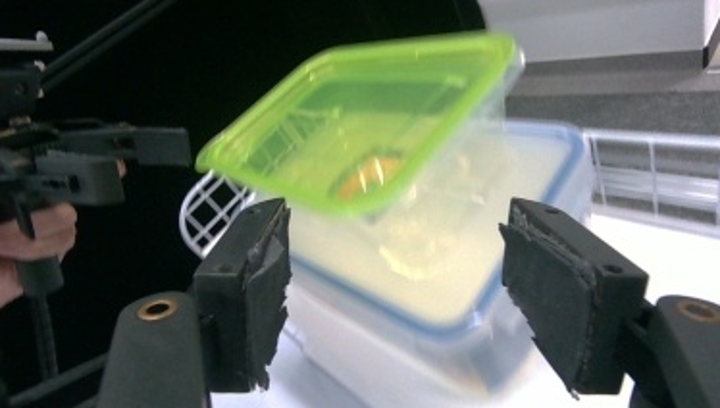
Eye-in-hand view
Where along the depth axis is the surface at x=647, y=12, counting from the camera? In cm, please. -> About 154.7cm.
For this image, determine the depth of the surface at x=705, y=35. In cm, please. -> About 151.9cm.
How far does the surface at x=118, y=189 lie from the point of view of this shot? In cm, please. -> About 20.9cm.
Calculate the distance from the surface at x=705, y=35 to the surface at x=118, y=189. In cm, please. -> About 200.2cm.
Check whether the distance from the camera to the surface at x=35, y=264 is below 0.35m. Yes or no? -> Yes.
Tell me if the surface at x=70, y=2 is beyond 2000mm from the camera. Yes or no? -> No.
